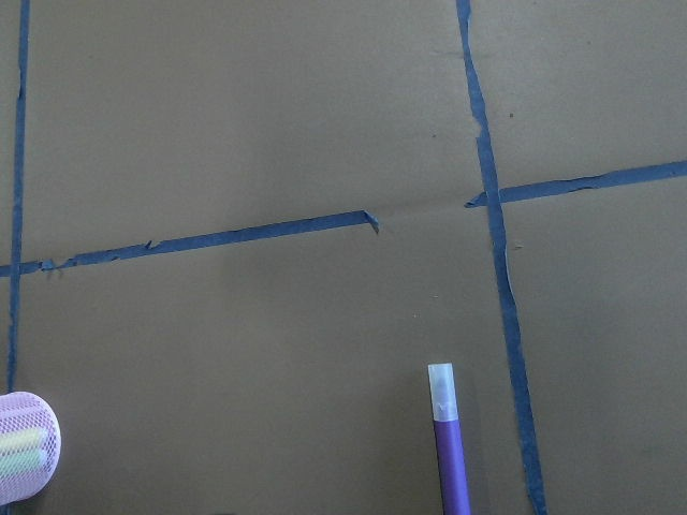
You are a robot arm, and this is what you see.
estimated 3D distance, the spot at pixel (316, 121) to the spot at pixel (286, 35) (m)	0.08
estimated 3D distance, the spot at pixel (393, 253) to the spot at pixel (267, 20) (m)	0.22
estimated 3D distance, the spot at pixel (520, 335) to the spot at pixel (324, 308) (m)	0.13
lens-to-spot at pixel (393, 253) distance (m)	0.35
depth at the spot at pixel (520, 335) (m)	0.32
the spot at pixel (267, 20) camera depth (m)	0.41
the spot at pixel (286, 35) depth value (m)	0.40
